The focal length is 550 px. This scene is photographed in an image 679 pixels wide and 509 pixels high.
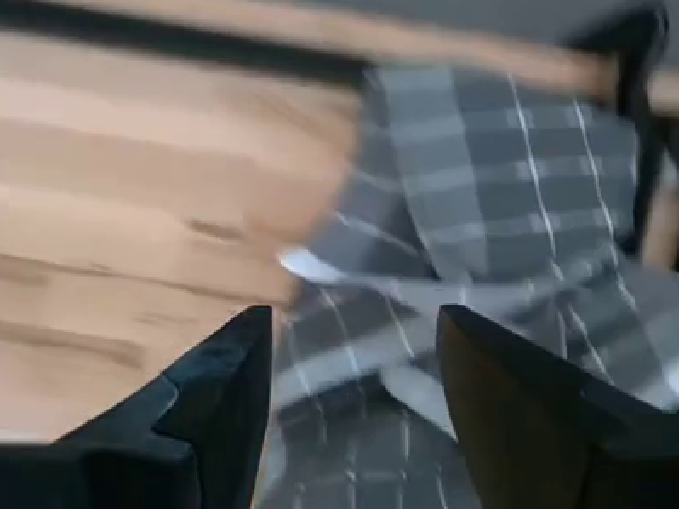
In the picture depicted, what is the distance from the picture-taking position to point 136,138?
0.349 metres

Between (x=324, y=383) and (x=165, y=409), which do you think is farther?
(x=324, y=383)

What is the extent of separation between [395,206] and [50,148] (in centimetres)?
22.6

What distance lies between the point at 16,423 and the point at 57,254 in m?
0.121

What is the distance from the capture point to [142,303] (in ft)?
1.191

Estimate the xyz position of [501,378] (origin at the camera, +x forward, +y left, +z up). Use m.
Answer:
(0.081, -0.023, -0.018)

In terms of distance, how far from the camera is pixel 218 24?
33.3 cm

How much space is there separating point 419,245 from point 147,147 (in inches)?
7.30

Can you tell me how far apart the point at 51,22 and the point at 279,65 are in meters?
0.146

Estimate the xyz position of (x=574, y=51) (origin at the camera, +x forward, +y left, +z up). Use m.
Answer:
(0.362, -0.152, 0.131)

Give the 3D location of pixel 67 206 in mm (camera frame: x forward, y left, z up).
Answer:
(351, 180, 31)

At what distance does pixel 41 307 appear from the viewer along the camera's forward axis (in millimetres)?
358

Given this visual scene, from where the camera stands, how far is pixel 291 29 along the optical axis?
0.339 m

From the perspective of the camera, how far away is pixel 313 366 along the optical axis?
0.350m

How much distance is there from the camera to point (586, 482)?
64 mm

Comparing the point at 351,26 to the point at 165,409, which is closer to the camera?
the point at 165,409

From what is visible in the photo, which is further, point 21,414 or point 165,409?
point 21,414

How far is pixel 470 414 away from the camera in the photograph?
9.3cm

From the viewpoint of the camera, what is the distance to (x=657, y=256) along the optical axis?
37.1cm

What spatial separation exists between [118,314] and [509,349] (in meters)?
0.329

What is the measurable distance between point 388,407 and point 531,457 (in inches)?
10.71
